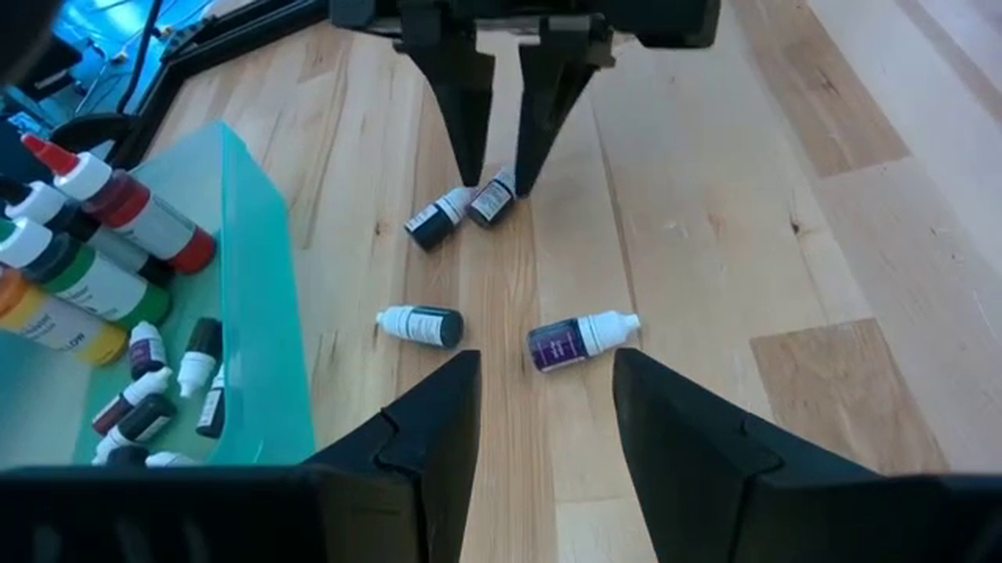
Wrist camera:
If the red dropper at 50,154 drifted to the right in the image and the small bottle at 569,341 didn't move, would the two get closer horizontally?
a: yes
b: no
a
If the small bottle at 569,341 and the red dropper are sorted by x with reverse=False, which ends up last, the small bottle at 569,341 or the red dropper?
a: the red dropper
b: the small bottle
b
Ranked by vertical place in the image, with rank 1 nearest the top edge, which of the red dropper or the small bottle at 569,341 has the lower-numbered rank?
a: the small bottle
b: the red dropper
b
